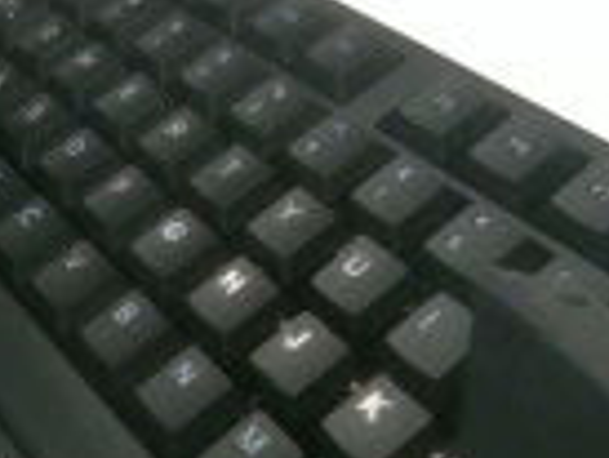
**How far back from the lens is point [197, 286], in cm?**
Close to 18.8cm.

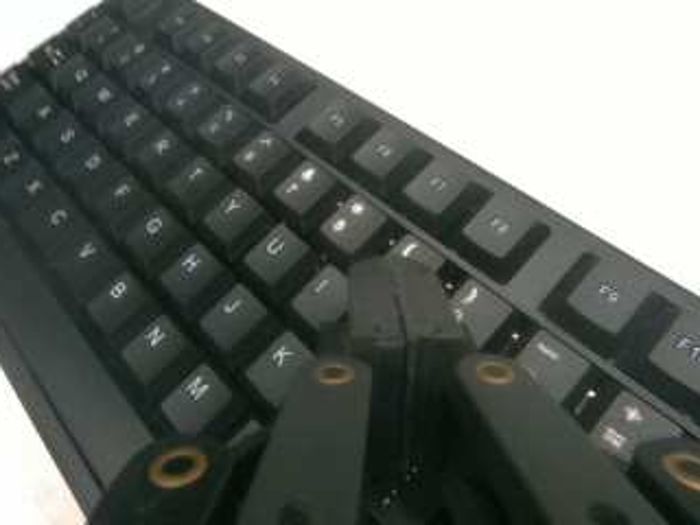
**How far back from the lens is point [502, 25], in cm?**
Close to 18.2cm.

